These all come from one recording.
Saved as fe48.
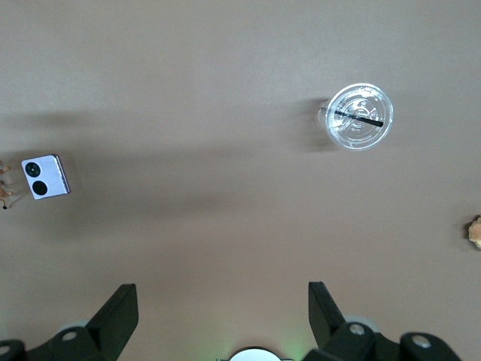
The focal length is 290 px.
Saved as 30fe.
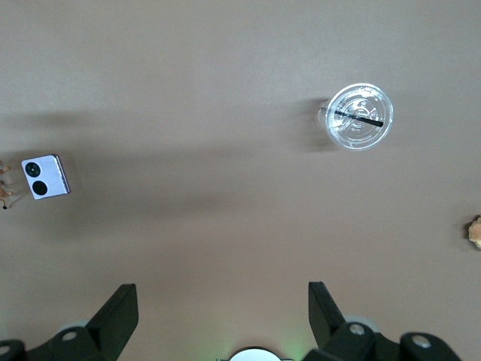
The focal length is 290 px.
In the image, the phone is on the left.
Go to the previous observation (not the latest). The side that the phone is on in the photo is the left.
